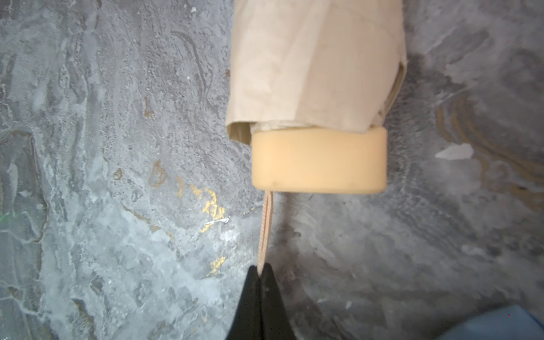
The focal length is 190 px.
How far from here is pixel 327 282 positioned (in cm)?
9.2

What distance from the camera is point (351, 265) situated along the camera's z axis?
0.09 m

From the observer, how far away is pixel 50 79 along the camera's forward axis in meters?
0.16

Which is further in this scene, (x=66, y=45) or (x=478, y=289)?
(x=66, y=45)

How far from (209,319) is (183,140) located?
9.9 cm

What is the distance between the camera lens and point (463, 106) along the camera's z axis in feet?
0.27

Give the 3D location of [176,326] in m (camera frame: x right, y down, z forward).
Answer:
(-0.052, 0.089, 0.114)

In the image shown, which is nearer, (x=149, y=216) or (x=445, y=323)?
(x=445, y=323)

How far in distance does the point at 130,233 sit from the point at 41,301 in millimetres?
103

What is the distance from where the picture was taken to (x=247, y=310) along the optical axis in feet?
0.22

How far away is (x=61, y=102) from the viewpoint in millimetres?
153

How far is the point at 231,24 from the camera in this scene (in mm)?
114

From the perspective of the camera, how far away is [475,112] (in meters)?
0.08

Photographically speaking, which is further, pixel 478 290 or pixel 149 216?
pixel 149 216

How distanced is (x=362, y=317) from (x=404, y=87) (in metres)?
0.10

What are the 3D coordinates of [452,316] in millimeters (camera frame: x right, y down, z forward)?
(79, 58, 79)

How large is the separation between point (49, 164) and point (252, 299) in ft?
0.63

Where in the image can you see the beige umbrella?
(319, 159)
